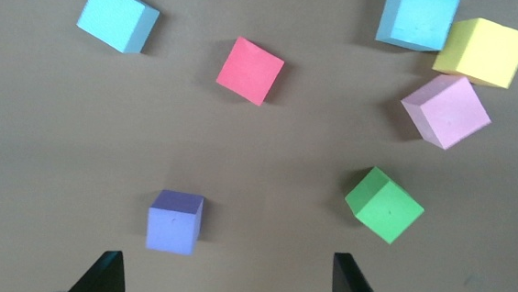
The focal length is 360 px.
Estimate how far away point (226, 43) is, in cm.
45.9
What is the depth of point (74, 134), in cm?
49.5
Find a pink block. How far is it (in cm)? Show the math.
Pixel: (250, 70)
Opposite edges: (227, 58), (273, 84)
Apparent span = sqrt((273 - 227)^2 + (84 - 58)^2) = 53 px
Physical span ≈ 5.9 cm
Depth = focal length * physical span / apparent span = 360 * 5.9 / 53 = 40.1 cm
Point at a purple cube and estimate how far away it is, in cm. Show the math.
Pixel: (175, 211)
Opposite edges: (169, 251), (178, 192)
Apparent span = sqrt((178 - 169)^2 + (251 - 192)^2) = 60 px
Physical span ≈ 8.0 cm
Depth = focal length * physical span / apparent span = 360 * 8.0 / 60 = 48.0 cm
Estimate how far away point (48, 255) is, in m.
0.541
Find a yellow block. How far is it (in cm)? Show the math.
Pixel: (482, 50)
Opposite edges: (472, 81), (492, 22)
Apparent span = sqrt((492 - 472)^2 + (81 - 22)^2) = 62 px
Physical span ≈ 6.6 cm
Depth = focal length * physical span / apparent span = 360 * 6.6 / 62 = 38.3 cm
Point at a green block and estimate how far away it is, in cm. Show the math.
Pixel: (379, 202)
Opposite edges: (360, 183), (406, 229)
Apparent span = sqrt((406 - 360)^2 + (229 - 183)^2) = 65 px
Physical span ≈ 7.9 cm
Depth = focal length * physical span / apparent span = 360 * 7.9 / 65 = 43.8 cm
